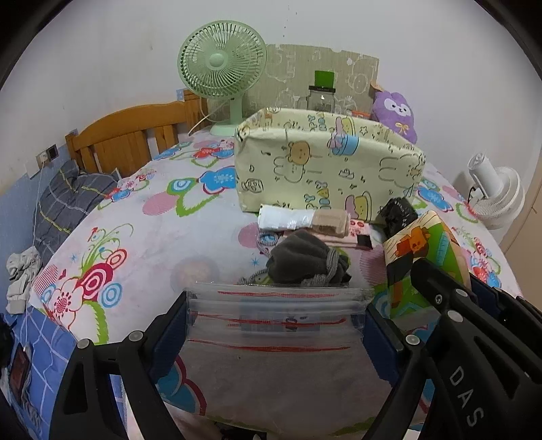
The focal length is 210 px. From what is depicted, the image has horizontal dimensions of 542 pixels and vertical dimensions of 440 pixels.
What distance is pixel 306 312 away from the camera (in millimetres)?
98

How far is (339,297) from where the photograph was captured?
0.326ft

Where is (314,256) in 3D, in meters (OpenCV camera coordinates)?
(0.029, 0.014, 0.144)

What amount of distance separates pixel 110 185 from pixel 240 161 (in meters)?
0.839

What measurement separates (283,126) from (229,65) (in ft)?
0.786

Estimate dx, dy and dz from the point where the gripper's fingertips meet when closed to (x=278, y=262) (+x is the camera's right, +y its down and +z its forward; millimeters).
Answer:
(4, -17, 16)

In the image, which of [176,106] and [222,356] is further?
[176,106]

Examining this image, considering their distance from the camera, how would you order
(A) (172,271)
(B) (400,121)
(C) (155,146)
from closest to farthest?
(A) (172,271), (B) (400,121), (C) (155,146)

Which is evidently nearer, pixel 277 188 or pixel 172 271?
pixel 172 271

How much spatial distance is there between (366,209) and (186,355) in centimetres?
21.7

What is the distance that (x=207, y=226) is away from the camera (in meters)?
0.221

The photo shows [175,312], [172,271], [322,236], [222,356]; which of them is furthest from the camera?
[322,236]

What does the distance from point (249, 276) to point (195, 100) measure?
654mm

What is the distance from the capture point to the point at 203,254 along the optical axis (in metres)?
0.192

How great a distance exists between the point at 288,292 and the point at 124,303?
0.151 metres

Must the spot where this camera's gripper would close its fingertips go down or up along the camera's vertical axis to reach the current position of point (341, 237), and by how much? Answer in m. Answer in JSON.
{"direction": "up", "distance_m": 0.034}

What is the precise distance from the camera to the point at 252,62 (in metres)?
0.344

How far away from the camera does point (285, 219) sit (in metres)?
0.197

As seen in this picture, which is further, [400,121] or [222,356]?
[400,121]

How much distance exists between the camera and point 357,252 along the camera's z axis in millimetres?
194

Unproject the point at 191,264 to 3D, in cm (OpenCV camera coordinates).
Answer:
(-7.5, 2.6, 18.2)

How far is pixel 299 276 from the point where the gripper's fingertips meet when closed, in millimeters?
20

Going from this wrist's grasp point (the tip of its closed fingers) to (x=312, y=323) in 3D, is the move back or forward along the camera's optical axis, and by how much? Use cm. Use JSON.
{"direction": "back", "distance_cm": 3.4}

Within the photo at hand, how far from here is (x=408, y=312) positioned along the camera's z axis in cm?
10.7

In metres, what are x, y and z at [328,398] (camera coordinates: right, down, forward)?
(0.035, 0.103, 0.100)

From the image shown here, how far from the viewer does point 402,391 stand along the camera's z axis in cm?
3.9

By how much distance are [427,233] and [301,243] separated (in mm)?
94
